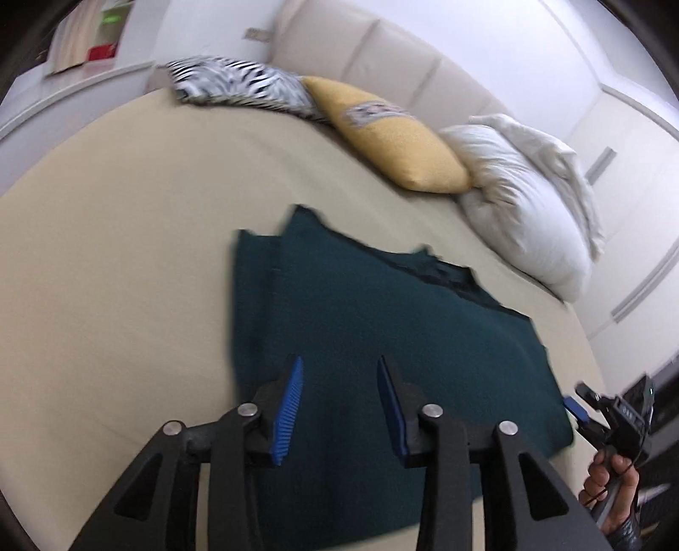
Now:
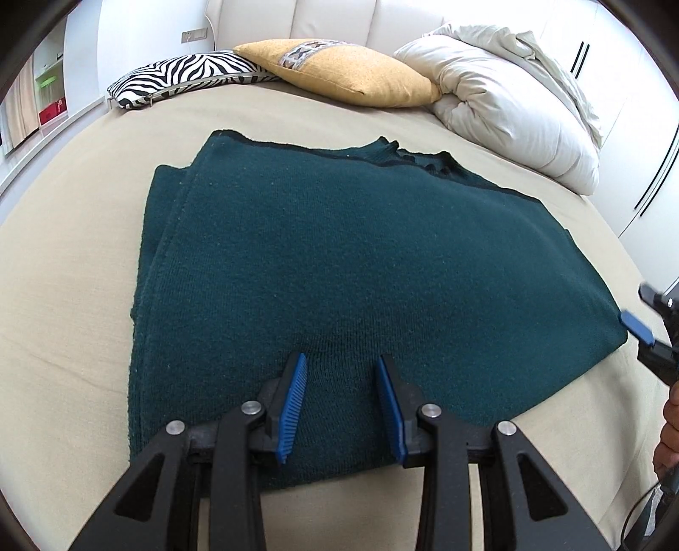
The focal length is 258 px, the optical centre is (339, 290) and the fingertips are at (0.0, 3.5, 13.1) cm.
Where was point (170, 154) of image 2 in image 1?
[242, 203]
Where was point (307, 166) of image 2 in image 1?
[371, 268]
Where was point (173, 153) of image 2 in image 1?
[245, 202]
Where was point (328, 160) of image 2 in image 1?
[388, 267]
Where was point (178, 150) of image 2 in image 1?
[249, 199]
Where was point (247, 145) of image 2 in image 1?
[327, 234]
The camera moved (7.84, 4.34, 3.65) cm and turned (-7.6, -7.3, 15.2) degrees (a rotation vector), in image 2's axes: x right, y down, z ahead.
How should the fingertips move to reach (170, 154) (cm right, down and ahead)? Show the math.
Match in image 1: (242, 203)
Lens distortion: too large to triangulate
Depth ≈ 18.7 cm
Right of the camera ≈ -16.6 cm
Down from the camera ≈ -13.4 cm
From the fingertips = (right, down, depth) − fingertips = (-16.6, -13.4, 18.7) − (0.0, 3.5, 13.1) = (-16.6, -16.9, 5.6) cm
Between the fingers? no
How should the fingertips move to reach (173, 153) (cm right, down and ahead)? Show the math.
Match in image 1: (245, 202)
Lens distortion: too large to triangulate
Depth ≈ 18.9 cm
Right of the camera ≈ -16.5 cm
Down from the camera ≈ -13.6 cm
From the fingertips = (right, down, depth) − fingertips = (-16.5, -13.6, 18.9) − (0.0, 3.5, 13.1) = (-16.5, -17.1, 5.8) cm
Between the fingers? no
